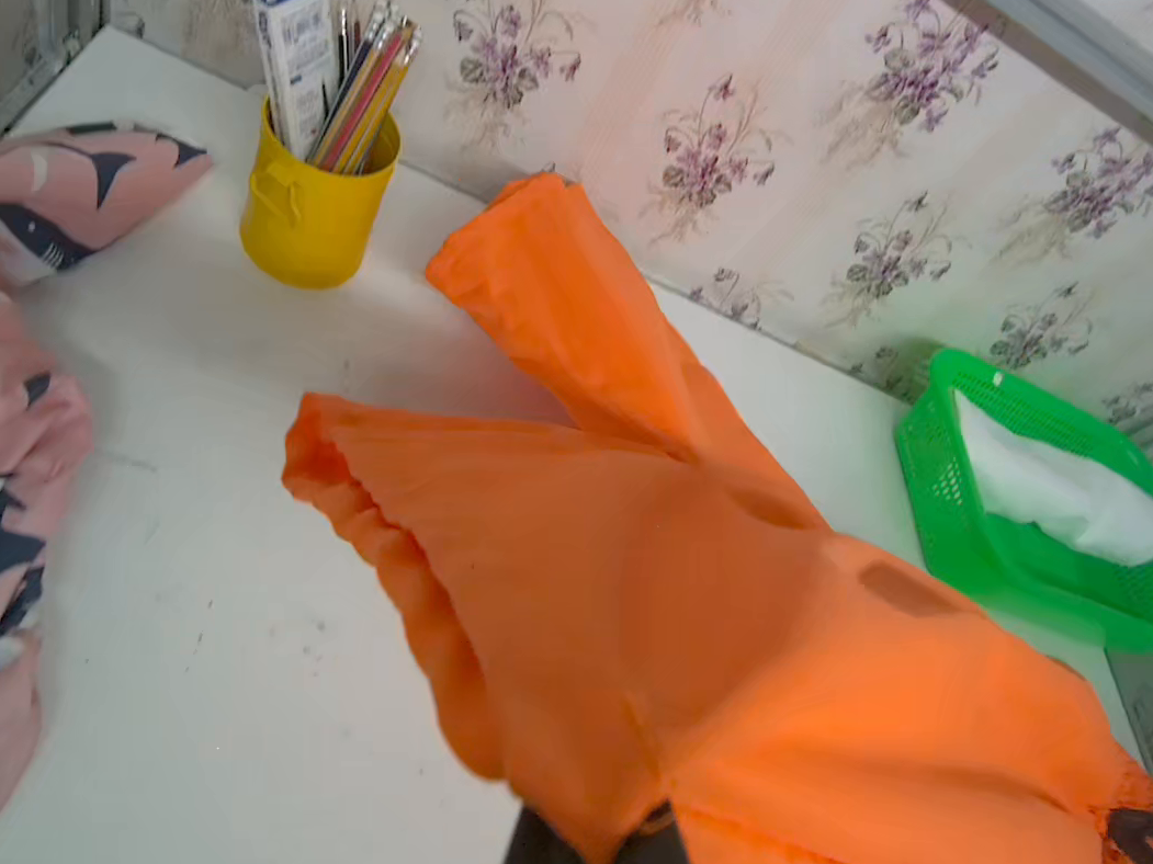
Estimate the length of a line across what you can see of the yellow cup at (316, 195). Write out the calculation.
Actual span ≈ 8.5 cm
Edges: (249, 182), (377, 208)
Span in pixels = √((377 − 249)² + (208 − 182)²) = 131 px
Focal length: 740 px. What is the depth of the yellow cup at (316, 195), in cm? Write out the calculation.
Distance = focal length × actual span ÷ span in pixels = 740 × 8.5 ÷ 131 = 48.0 cm
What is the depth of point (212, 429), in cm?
47.3
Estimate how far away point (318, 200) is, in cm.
49.4
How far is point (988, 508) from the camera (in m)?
0.777
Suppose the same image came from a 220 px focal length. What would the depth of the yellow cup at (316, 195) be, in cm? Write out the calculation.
Distance = focal length × actual span ÷ span in pixels = 220 × 8.5 ÷ 131 = 14.3 cm
